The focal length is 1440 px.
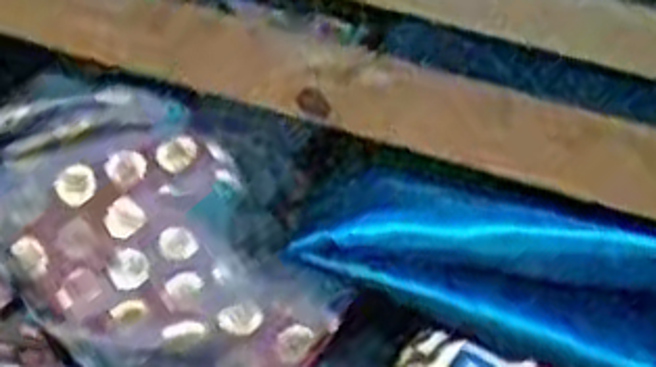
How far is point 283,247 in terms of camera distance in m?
0.595

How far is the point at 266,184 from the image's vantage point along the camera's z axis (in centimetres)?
60.1

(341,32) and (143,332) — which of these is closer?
(143,332)

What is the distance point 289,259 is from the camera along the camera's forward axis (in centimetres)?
59.3

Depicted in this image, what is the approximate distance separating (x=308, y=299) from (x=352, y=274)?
0.023 m

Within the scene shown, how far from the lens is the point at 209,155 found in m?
0.598

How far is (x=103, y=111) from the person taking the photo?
0.594 metres

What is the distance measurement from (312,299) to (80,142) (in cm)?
11.5

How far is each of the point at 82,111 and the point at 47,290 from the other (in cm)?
7.9

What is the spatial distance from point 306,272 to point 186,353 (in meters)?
0.061

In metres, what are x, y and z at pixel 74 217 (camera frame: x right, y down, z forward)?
(-0.102, 0.014, 0.573)

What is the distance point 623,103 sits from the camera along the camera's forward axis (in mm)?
693

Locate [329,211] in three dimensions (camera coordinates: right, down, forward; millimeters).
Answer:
(0, 12, 597)

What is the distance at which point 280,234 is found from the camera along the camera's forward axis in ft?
1.955

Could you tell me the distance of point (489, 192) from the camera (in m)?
0.579

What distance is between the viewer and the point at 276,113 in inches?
22.79

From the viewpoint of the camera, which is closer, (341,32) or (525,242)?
(525,242)

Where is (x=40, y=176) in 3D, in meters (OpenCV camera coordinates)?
(-0.116, -0.003, 0.573)

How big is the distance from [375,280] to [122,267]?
0.103m

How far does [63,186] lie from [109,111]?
1.59 inches

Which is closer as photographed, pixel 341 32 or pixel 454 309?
pixel 454 309
